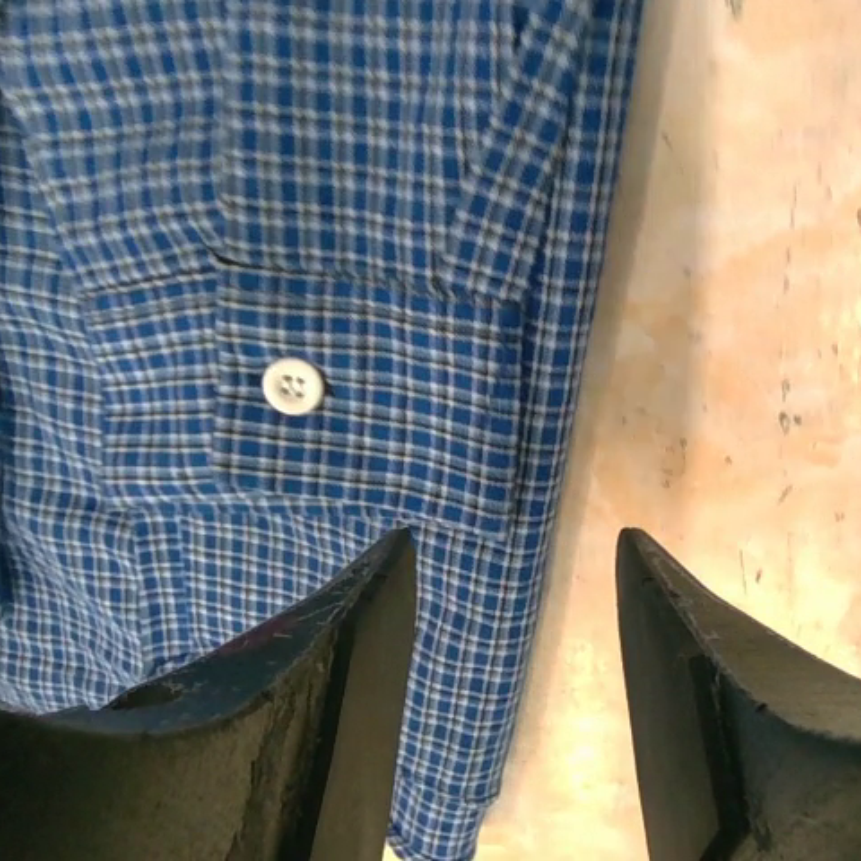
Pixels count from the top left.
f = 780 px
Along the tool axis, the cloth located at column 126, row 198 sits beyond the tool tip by 7 cm.
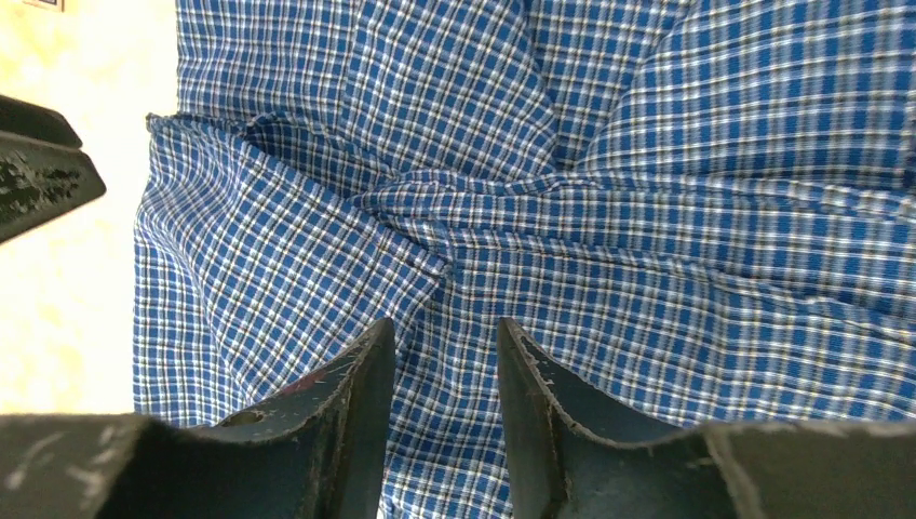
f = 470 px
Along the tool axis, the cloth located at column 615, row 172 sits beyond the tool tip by 4 cm.
